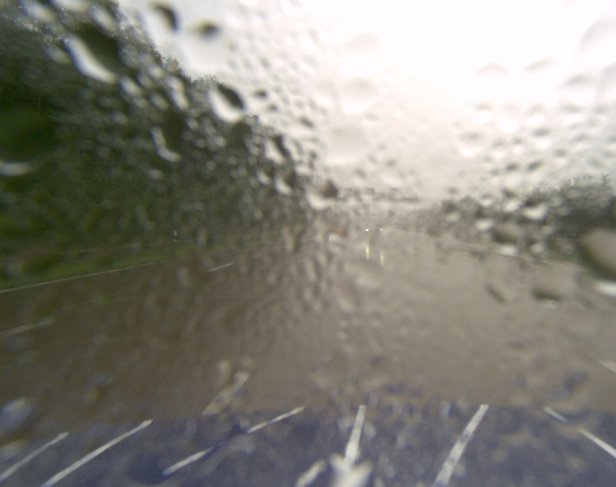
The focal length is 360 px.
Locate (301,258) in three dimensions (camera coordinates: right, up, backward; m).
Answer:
(-0.14, -0.69, -17.01)

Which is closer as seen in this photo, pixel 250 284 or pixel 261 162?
pixel 250 284

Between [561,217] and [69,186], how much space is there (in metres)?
62.5

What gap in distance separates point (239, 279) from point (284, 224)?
52.5 m

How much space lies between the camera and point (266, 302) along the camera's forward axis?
26.8 ft

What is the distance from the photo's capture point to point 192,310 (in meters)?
7.83

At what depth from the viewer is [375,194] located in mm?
64417

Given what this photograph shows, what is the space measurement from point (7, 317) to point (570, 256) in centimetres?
1552

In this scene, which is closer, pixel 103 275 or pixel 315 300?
pixel 315 300

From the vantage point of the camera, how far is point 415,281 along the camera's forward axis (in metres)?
9.85

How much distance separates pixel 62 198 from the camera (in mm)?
21933

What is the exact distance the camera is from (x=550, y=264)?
12.5 meters

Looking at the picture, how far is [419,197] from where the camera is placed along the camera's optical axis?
6297cm

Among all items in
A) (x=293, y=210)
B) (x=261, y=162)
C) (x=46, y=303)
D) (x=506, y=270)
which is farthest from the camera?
(x=293, y=210)

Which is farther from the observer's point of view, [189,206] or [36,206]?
[189,206]

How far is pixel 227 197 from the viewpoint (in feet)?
126

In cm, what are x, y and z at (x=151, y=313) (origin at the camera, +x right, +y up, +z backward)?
(-296, -134, -771)

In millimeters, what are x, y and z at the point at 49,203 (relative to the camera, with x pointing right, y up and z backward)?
(-12422, 2037, -19911)

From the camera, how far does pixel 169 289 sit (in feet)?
34.0

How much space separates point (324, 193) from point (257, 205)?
2849 centimetres

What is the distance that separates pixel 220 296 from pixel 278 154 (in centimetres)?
6308

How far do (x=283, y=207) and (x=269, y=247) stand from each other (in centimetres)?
4828

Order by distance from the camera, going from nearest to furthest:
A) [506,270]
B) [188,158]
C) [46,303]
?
[46,303] → [506,270] → [188,158]
